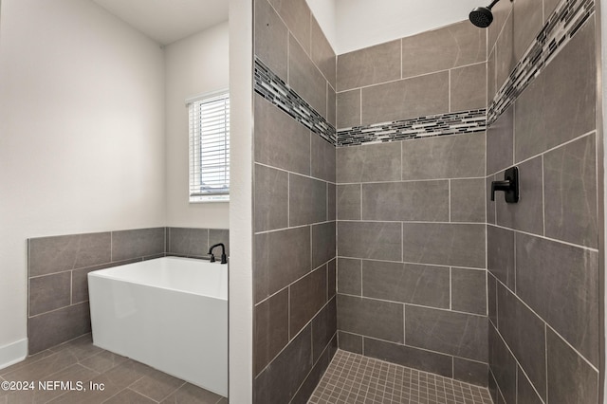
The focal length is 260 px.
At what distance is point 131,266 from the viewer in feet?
8.10

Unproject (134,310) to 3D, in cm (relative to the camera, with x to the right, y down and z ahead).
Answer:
(-122, 78, 188)

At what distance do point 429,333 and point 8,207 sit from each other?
307cm

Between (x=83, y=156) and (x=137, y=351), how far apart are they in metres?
1.71

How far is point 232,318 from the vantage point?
1.13m

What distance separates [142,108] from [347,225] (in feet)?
8.24

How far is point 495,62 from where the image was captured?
146 centimetres

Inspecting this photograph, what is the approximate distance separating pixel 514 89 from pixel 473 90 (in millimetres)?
549

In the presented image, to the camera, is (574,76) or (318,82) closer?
(574,76)

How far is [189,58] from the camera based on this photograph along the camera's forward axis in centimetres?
291

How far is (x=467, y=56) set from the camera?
167cm

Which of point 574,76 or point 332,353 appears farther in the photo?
point 332,353

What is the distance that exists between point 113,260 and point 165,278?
19.5 inches

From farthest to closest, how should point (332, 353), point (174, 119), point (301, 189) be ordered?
point (174, 119)
point (332, 353)
point (301, 189)

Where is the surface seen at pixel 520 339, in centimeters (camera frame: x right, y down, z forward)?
(91, 58, 110)

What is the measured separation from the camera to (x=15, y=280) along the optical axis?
6.27ft

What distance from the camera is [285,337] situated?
1.30 m

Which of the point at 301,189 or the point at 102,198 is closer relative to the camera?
the point at 301,189

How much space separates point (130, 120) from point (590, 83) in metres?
3.27

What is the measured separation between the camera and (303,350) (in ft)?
4.87

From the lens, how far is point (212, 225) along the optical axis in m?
2.74

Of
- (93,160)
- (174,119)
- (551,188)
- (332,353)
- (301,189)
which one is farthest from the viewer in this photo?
(174,119)

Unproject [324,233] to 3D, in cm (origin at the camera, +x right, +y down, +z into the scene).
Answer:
(15, 22, 179)
